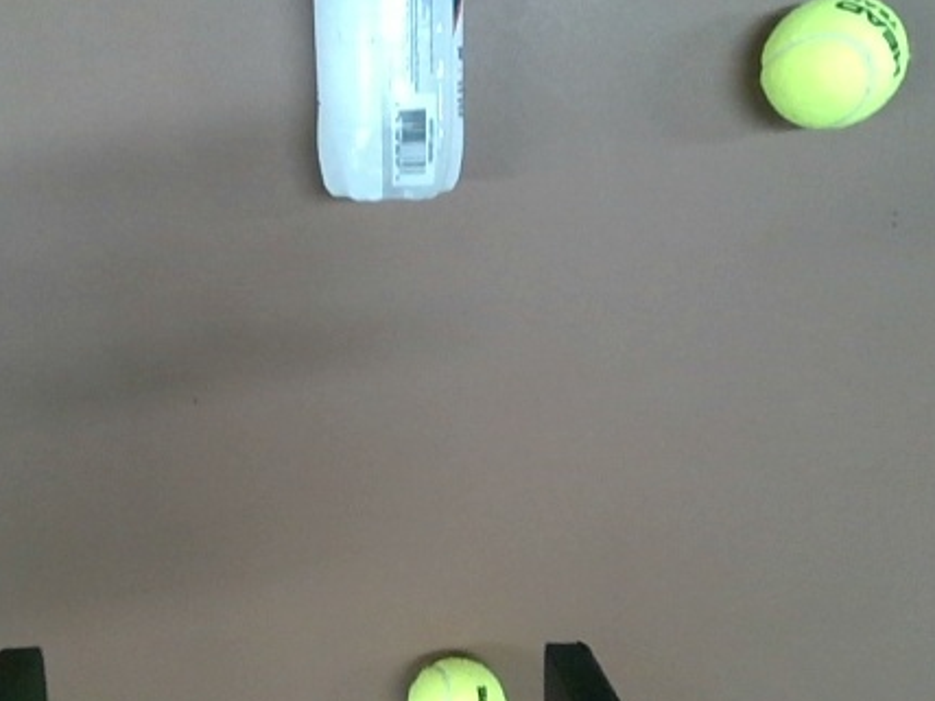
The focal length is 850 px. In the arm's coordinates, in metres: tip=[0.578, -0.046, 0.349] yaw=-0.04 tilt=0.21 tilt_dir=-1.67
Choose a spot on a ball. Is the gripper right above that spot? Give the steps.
Ball: pixel (835, 57)
Where the gripper would land: (334, 260)
Gap right in the picture ≈ 0.251 m
Gap up in the picture ≈ 0.111 m
Picture right, in the arm's axes = (cos(yaw), sin(yaw)) = (cos(-0.04), sin(-0.04)) = (0.999, -0.040)
Picture up, in the arm's axes = (-sin(yaw), cos(yaw)) = (0.040, 0.999)
Move = gap right × picture right + gap up × picture up = 0.251 × (0.999, -0.040) + 0.111 × (0.040, 0.999) = (0.255, 0.101) m
Target = tip + move = (0.578, -0.046) + (0.255, 0.101) = (0.833, 0.055) m
Length of the move = √(0.255² + 0.101²) = 0.274 m
Lined up (within 0.02 m)? 0.274 ≥ 0.02, so no
